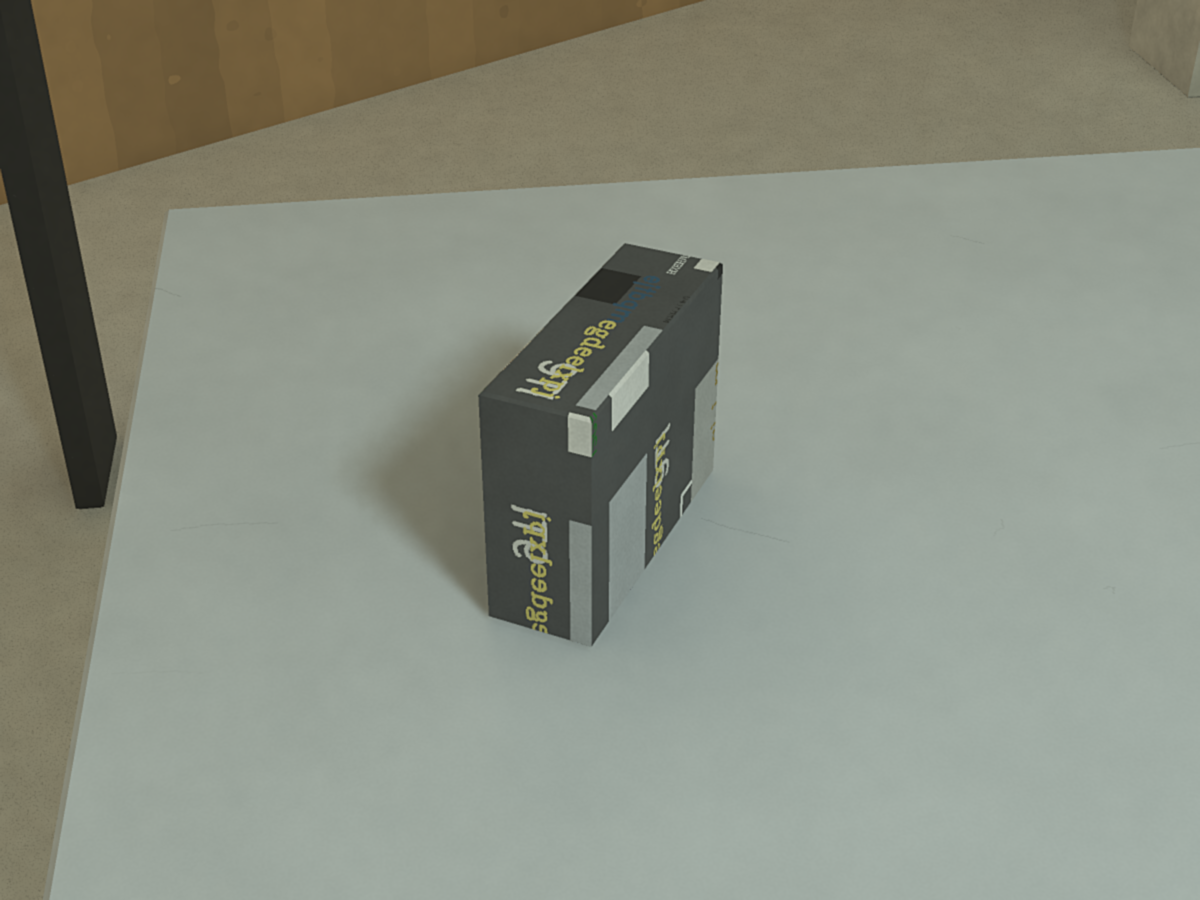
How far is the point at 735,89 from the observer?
2806 mm

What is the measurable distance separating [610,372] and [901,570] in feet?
0.342

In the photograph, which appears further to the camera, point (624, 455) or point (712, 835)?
point (624, 455)

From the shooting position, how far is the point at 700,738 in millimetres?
379

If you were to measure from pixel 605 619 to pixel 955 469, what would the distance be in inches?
4.90

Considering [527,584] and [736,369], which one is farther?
[736,369]

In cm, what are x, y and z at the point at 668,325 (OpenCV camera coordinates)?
(1.7, -3.1, 40.4)

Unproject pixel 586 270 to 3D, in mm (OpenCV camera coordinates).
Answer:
(-5, -63, 573)

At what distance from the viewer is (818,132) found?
2651mm

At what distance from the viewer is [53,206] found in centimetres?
163.6

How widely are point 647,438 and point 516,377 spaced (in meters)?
0.043

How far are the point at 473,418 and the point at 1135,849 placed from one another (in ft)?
0.757

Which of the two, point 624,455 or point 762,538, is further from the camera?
point 762,538

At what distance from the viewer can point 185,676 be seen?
0.397 m

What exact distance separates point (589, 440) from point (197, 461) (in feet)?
0.508

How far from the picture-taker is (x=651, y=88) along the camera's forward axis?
2.810 m

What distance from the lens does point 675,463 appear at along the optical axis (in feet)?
1.424

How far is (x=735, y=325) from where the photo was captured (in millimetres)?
541

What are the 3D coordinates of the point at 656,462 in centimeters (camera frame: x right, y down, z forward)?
(1.5, 0.3, 41.9)

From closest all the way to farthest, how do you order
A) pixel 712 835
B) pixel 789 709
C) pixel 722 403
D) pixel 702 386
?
pixel 712 835 → pixel 789 709 → pixel 702 386 → pixel 722 403

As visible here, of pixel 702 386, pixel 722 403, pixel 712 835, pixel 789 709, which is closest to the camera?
pixel 712 835

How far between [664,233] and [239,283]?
15.4 cm

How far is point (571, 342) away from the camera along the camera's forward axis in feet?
1.299
